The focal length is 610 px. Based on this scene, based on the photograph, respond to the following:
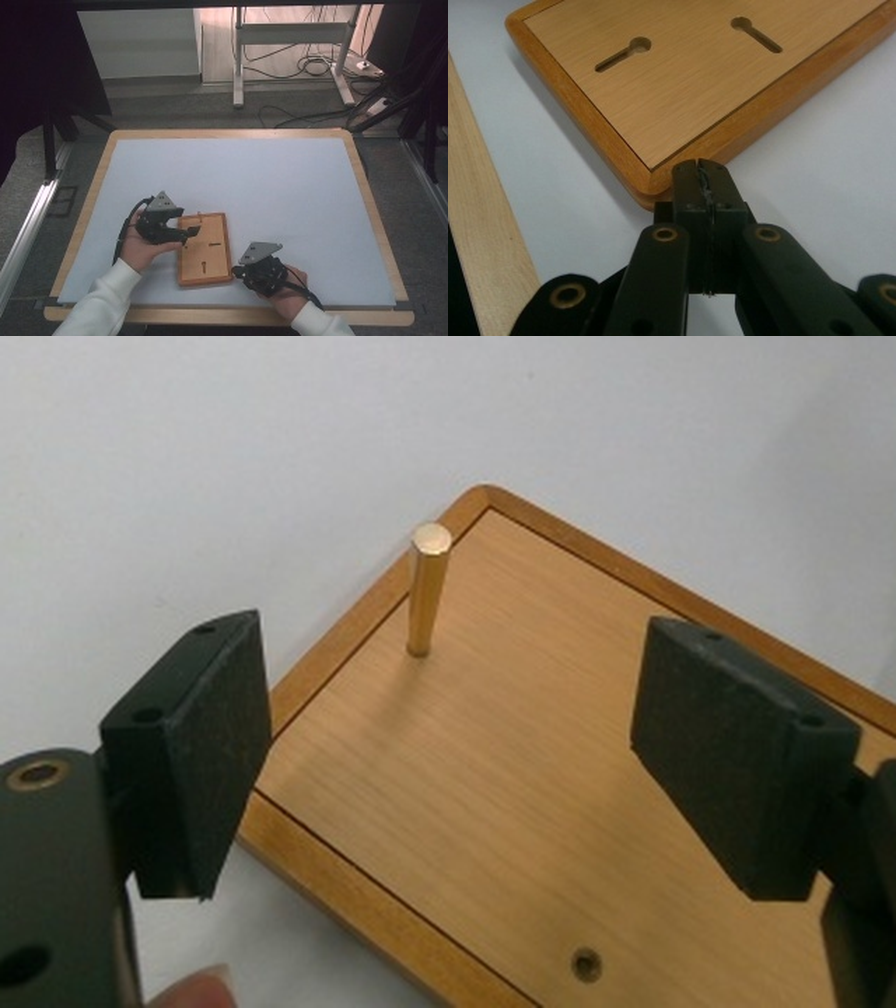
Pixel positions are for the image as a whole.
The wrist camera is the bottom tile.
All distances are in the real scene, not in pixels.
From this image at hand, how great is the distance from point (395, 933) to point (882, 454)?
0.855ft

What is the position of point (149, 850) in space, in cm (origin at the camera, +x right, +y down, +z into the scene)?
(-3.7, 2.2, 7.3)

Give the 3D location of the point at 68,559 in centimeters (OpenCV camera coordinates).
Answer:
(-11.1, -3.3, 17.1)

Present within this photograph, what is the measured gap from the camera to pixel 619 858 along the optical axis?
147 millimetres

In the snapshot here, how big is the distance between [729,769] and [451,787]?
7.8 cm

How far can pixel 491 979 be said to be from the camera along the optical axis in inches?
5.04

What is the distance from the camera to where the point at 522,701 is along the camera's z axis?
16.8 centimetres

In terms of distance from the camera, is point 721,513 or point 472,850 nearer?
point 472,850

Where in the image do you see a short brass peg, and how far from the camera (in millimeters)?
[426, 588], 138 millimeters

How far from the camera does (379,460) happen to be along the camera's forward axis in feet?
0.69

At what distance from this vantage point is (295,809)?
0.14m

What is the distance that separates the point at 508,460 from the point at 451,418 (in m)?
0.03

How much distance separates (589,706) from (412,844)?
0.205 feet

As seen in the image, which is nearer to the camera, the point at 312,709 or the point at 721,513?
the point at 312,709

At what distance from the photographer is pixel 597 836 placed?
0.493 ft

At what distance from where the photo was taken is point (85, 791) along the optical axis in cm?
6.6

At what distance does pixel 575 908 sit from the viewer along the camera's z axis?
14.0 centimetres

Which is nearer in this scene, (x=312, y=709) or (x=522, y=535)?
(x=312, y=709)
